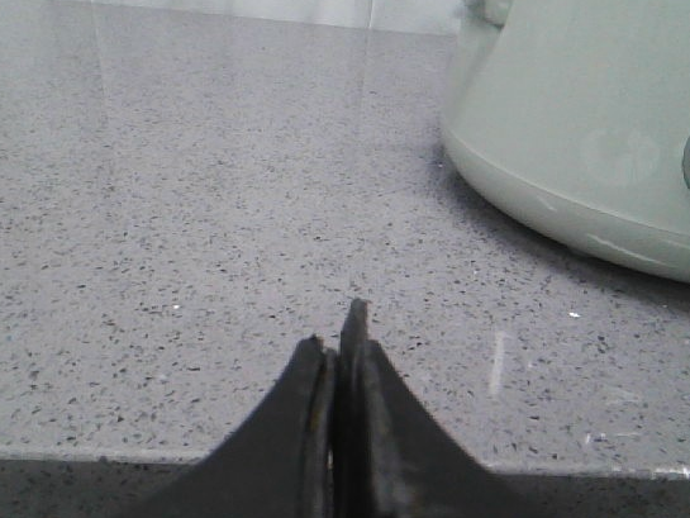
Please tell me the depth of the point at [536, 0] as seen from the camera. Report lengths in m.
0.254 metres
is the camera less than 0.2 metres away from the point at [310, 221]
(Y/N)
N
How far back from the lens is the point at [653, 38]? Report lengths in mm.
224 millimetres
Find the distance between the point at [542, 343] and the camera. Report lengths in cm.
23.6 centimetres
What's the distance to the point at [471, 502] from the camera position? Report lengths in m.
0.062 metres
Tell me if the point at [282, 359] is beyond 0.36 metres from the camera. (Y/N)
N
